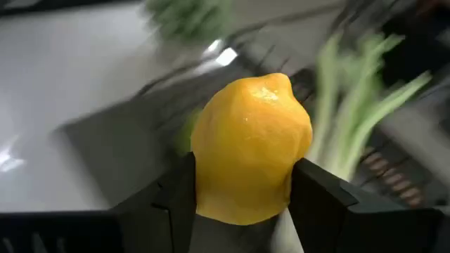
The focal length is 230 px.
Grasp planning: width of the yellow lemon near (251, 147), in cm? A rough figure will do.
5 centimetres
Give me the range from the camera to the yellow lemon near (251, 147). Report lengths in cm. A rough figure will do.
9 centimetres
